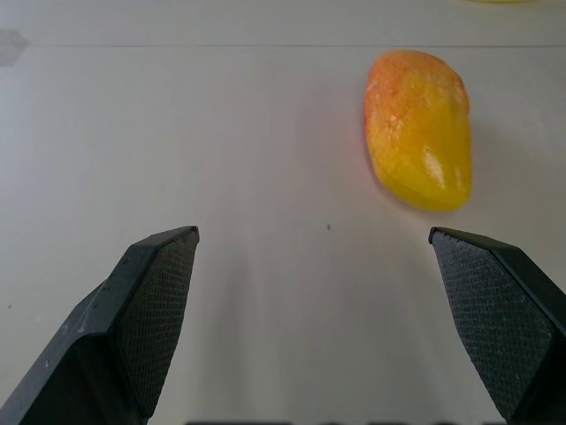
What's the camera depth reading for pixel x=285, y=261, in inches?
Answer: 6.1 inches
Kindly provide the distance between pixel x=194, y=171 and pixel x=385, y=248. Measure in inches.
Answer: 4.2 inches
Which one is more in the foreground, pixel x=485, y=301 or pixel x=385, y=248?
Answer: pixel x=485, y=301
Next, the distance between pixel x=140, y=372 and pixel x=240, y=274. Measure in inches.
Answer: 3.3 inches
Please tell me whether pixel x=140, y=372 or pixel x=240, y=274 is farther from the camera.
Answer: pixel x=240, y=274
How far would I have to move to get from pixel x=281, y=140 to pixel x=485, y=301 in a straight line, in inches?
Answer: 5.9 inches
